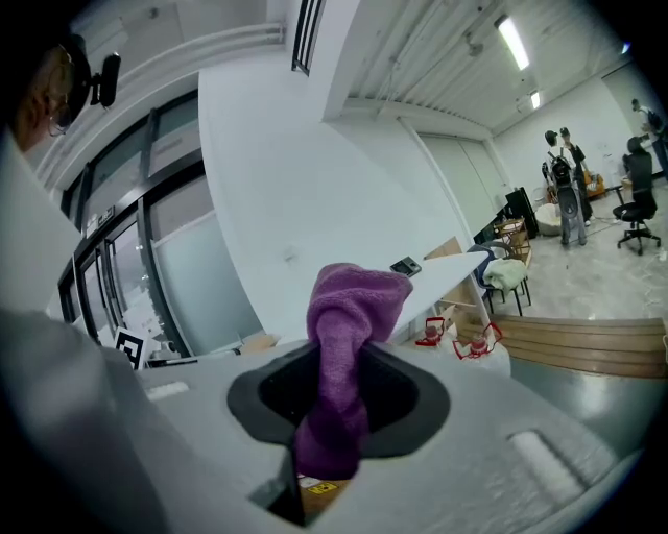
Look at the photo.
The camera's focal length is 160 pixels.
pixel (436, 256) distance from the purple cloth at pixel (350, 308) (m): 1.72
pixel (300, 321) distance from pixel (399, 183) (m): 1.60
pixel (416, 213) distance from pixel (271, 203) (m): 1.38
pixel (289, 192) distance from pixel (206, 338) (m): 1.53
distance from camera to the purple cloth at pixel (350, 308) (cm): 10
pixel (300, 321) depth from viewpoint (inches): 42
